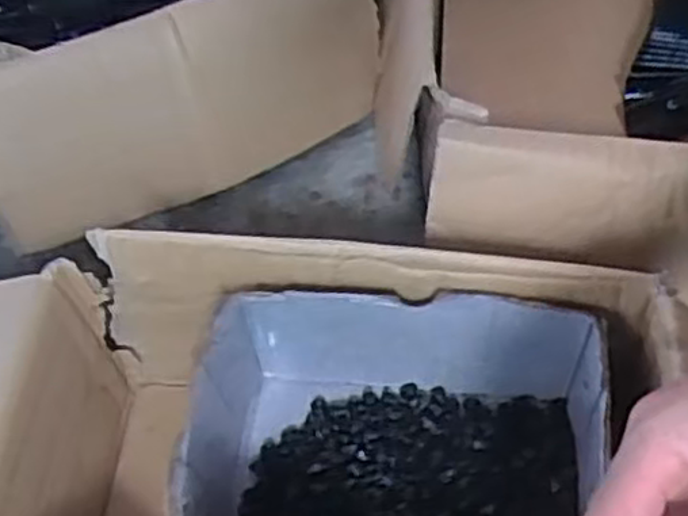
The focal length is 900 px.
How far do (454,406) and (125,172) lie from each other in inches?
11.48

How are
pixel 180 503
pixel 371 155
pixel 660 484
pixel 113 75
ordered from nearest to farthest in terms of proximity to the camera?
pixel 660 484 < pixel 180 503 < pixel 113 75 < pixel 371 155

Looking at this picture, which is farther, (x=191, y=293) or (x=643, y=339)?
(x=191, y=293)

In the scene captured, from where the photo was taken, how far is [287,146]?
696 millimetres

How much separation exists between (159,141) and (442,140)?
230 millimetres

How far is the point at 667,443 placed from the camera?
0.28m

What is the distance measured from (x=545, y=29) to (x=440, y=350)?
415 millimetres

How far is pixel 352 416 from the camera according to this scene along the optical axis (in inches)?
21.33

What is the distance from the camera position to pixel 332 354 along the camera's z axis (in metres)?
0.54

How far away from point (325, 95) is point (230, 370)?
26.3 cm

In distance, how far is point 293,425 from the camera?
54.9 cm

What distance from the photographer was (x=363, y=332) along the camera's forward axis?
516mm

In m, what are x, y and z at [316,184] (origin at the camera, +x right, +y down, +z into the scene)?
(-0.021, -0.056, 0.695)

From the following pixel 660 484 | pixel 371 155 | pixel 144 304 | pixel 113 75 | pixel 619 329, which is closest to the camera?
pixel 660 484

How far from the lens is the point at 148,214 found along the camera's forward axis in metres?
0.67

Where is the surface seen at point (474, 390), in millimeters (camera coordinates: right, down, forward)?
(81, 82, 551)

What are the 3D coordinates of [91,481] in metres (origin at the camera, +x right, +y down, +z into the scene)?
(-0.140, 0.125, 0.513)

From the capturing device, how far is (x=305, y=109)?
687mm

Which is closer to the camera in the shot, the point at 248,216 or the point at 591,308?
the point at 591,308

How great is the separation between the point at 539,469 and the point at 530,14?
0.47 metres

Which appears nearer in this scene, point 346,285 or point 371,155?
point 346,285

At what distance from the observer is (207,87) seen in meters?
0.65

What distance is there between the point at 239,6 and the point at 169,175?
132 mm
